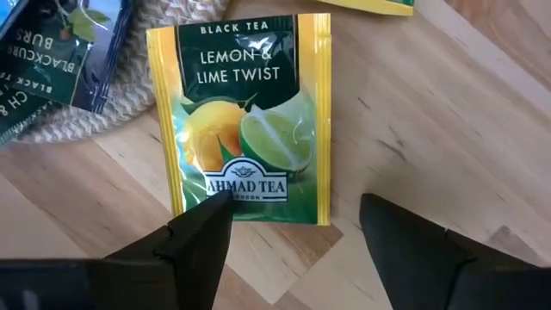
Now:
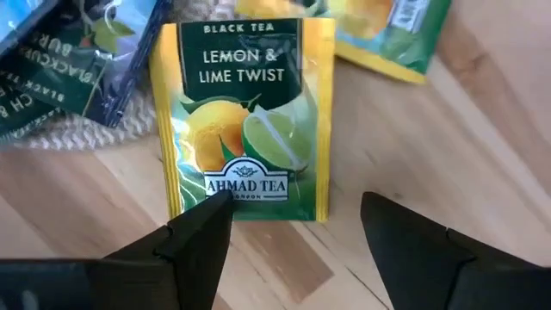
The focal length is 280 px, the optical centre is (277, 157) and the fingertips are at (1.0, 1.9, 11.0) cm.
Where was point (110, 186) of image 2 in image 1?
[113, 170]
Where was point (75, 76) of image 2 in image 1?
[59, 67]
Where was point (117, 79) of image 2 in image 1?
[97, 65]
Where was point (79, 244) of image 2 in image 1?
[92, 229]
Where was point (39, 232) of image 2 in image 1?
[54, 220]
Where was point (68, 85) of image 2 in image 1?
[54, 77]
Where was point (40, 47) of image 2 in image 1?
[25, 44]
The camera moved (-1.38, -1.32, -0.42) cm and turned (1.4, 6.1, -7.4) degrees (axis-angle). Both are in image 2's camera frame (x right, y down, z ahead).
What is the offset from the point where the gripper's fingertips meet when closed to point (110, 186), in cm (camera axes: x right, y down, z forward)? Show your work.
Match in image 1: (113, 170)
Lens distortion: small
Without the rotation = (113, 170) rotated by (-1.4, -6.1, 7.4) degrees = (69, 153)
Parallax in x = 69 − 110 = -41 px
Pixels from centre = 69 − 277 = -208 px
Depth = (focal length × move right − pixels from centre × move ahead) ÷ parallax = (280 × (-1.38) − (-208) × (-0.42)) ÷ (-41) = (-386.4 − 87.36) ÷ (-41) = -473.76 ÷ (-41) = 11.6 cm
Right of the camera = (x − centre x) × depth ÷ focal length = (110 − 277) × 11.6 ÷ 280 = -6.9 cm
Down from the camera = (y − centre y) × depth ÷ focal length = (186 − 157) × 11.6 ÷ 280 = 1.2 cm
Offset = (right, down, depth) − fingertips = (-6.9, 1.2, 11.6) − (1.0, 1.9, 11.0) = (-7.9, -0.7, 0.6) cm
Would the fingertips close on that exact spot? no
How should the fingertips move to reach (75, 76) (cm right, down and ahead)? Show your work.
Match in image 1: (59, 67)
Lens distortion: small
Without the rotation = (59, 67) rotated by (-1.4, -6.1, 7.4) degrees = (24, 35)
Parallax in x = 24 − 75 = -51 px
Pixels from centre = 24 − 277 = -253 px
Depth = (focal length × move right − pixels from centre × move ahead) ÷ parallax = (280 × (-1.38) − (-253) × (-0.42)) ÷ (-51) = (-386.4 − 106.26) ÷ (-51) = -492.66 ÷ (-51) = 9.7 cm
Right of the camera ≈ -7.1 cm
Down from the camera ≈ -2.9 cm
Offset = (right, down, depth) − fingertips = (-7.1, -2.9, 9.7) − (1.0, 1.9, 11.0) = (-8.1, -4.8, -1.3) cm
Would the fingertips close on that exact spot? no
